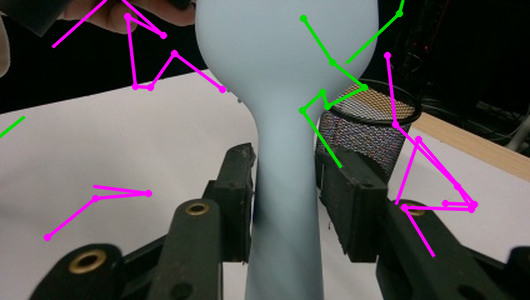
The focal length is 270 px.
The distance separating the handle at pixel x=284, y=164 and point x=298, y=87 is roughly 26mm.
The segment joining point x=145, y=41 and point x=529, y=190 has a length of 748mm.
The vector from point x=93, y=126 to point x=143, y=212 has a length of 193mm.
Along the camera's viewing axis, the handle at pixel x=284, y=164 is 92mm out.
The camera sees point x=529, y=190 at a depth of 290mm.
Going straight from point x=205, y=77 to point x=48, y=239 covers 363mm.
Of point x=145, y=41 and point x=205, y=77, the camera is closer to point x=205, y=77.
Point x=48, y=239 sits 236mm from the camera.
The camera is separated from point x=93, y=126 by 377mm.
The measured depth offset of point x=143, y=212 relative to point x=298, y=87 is 171mm.
